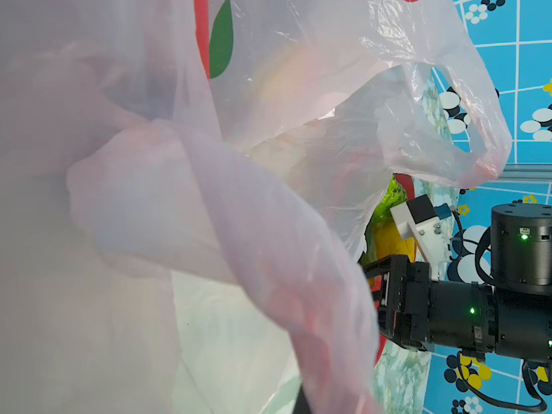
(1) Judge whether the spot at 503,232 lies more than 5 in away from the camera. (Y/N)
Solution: Y.
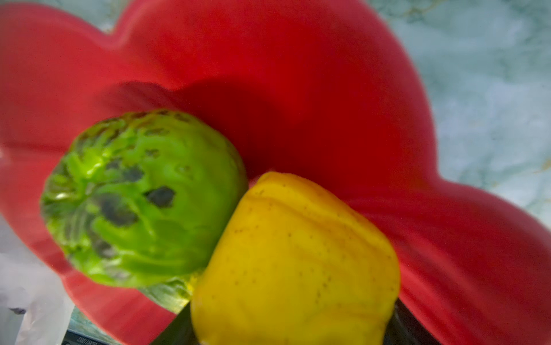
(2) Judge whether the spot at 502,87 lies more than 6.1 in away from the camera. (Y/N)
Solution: N.
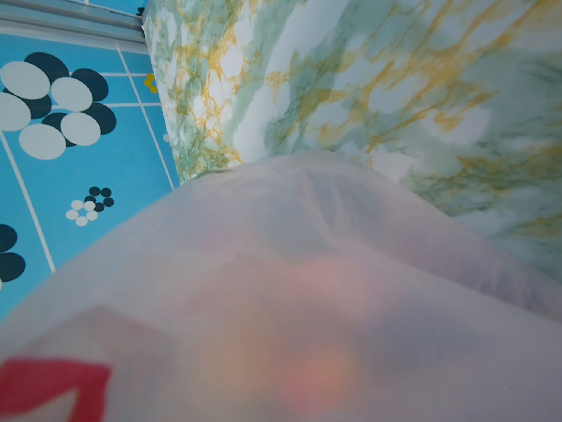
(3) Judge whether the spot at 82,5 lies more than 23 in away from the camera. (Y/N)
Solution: N.
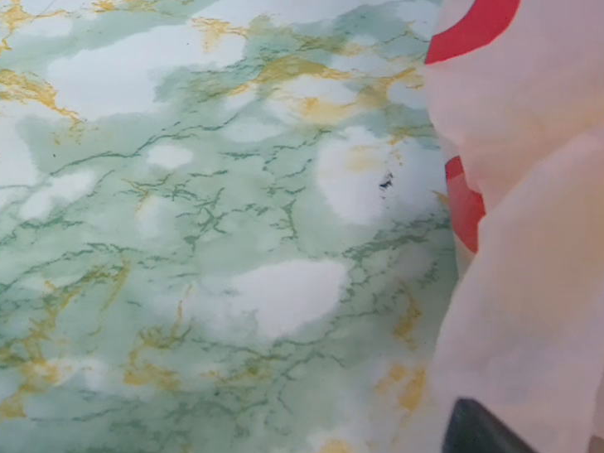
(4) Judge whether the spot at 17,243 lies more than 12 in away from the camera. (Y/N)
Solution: N.
